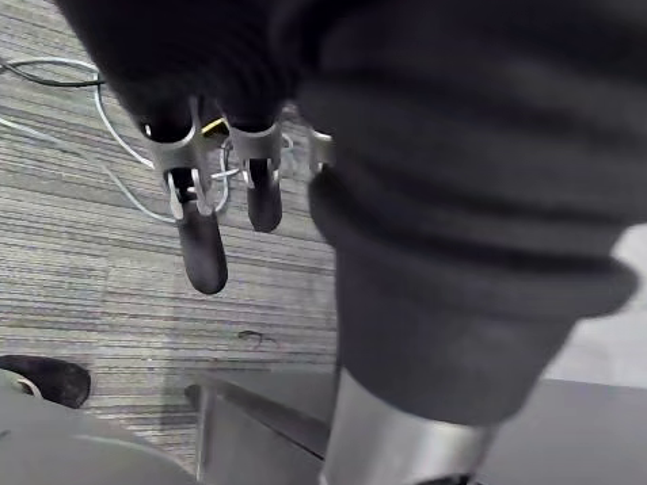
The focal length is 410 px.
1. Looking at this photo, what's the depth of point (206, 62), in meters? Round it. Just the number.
0.09
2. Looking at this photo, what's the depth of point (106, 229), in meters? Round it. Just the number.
0.54
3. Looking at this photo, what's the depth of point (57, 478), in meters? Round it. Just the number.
0.07
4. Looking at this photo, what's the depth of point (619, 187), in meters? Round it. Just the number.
0.06
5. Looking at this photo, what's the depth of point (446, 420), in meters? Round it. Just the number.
0.07
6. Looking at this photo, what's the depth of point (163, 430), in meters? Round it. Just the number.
0.54
